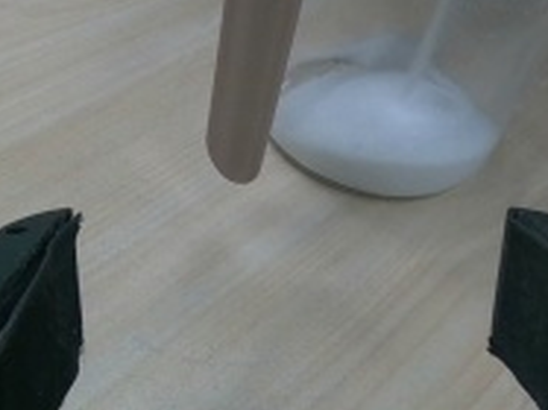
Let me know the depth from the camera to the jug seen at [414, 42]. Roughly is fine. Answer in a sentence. Looking through the camera, the jug seen at [414, 42] is about 0.16 metres away.
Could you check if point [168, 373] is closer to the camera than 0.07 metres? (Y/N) N.
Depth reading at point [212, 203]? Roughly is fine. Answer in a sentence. The range from the camera to point [212, 203] is 0.18 metres.
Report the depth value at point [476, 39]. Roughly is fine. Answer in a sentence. The depth at point [476, 39] is 0.16 metres.
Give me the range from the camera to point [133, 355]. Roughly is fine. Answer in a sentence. In this image, the depth of point [133, 355] is roughly 0.15 metres.
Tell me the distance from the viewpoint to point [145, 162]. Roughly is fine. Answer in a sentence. The range from the camera to point [145, 162] is 0.19 metres.
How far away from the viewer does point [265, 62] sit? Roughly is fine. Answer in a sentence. The z-distance from the camera to point [265, 62] is 0.14 metres.
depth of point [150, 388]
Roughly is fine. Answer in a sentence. The z-distance from the camera to point [150, 388] is 0.15 metres.
